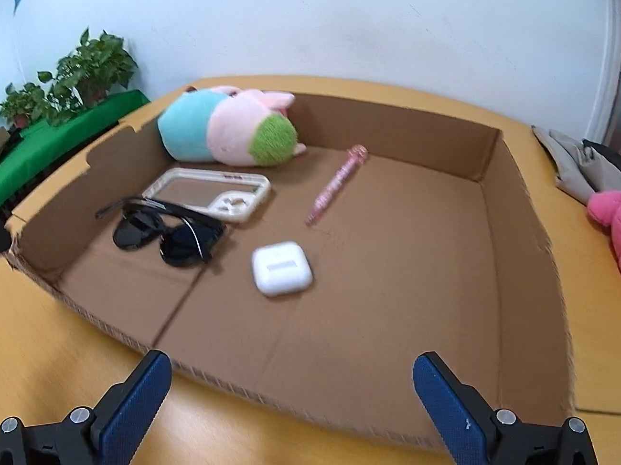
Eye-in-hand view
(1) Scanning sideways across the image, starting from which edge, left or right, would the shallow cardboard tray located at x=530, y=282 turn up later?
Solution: left
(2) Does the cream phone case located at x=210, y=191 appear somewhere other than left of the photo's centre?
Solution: no
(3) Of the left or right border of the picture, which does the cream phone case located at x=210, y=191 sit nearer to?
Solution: left
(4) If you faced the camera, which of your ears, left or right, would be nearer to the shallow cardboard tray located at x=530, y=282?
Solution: left
